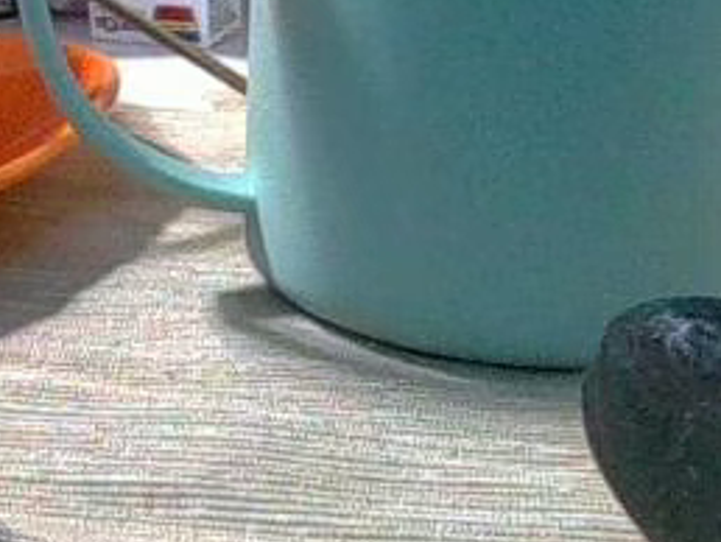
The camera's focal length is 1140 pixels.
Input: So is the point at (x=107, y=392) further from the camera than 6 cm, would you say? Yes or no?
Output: yes
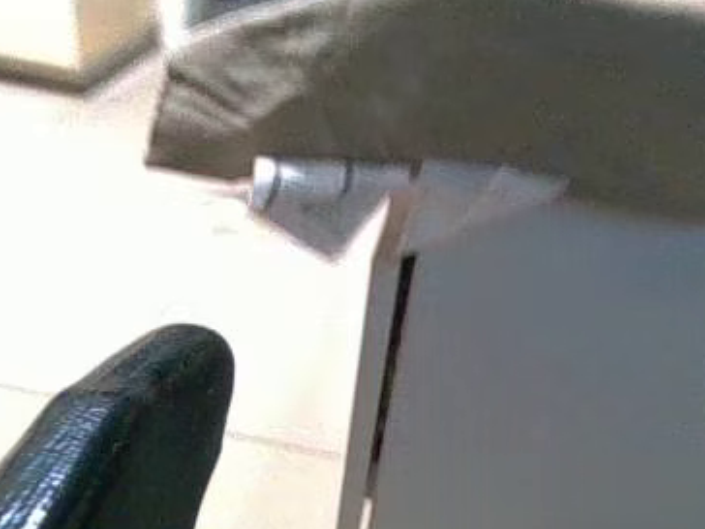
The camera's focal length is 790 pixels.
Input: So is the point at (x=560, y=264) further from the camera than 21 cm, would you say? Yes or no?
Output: yes
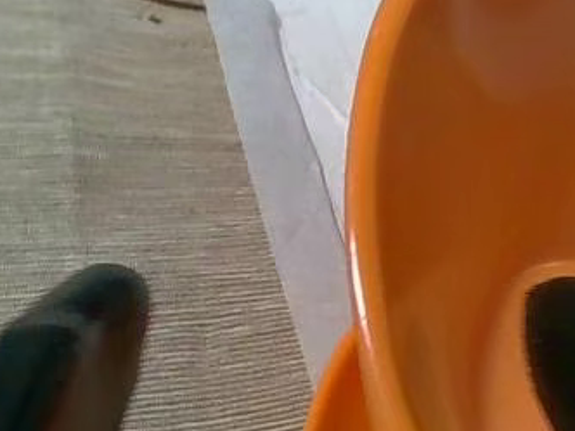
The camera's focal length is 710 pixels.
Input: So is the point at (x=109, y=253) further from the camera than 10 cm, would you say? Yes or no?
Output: yes
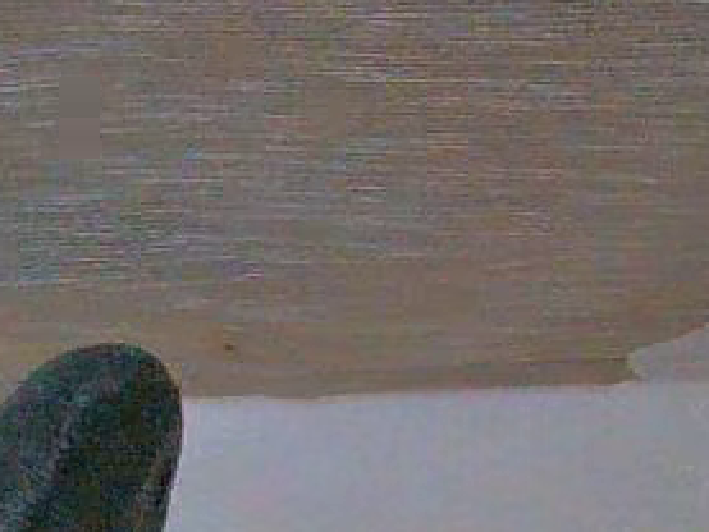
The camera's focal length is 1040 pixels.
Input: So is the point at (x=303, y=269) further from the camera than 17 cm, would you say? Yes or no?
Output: yes
